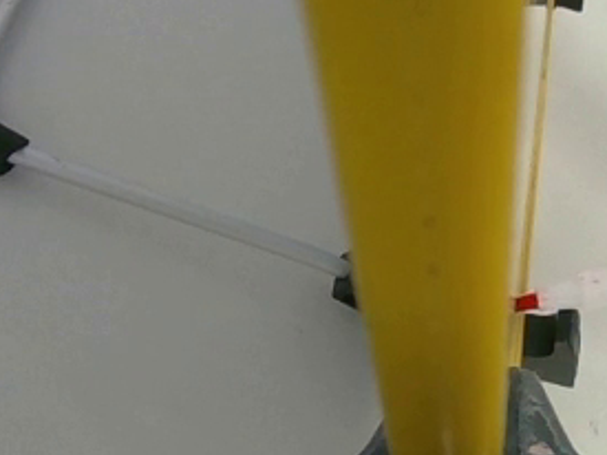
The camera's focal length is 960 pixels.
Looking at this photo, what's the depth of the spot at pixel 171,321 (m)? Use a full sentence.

Along the camera's viewing axis, the spot at pixel 171,321 is 0.234 m out.

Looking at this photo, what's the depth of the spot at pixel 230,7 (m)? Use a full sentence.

Along the camera's viewing axis, the spot at pixel 230,7 is 0.286 m out.

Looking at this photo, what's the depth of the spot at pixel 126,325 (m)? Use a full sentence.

Along the camera's viewing axis, the spot at pixel 126,325 is 0.228 m out.

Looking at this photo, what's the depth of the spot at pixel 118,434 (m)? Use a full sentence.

Along the camera's viewing axis, the spot at pixel 118,434 is 0.216 m out.

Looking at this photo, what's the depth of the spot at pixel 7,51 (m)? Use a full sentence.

Along the camera's viewing axis, the spot at pixel 7,51 is 0.246 m out.

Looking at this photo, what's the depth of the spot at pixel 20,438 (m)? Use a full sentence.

Along the camera's viewing axis, the spot at pixel 20,438 is 0.207 m out.

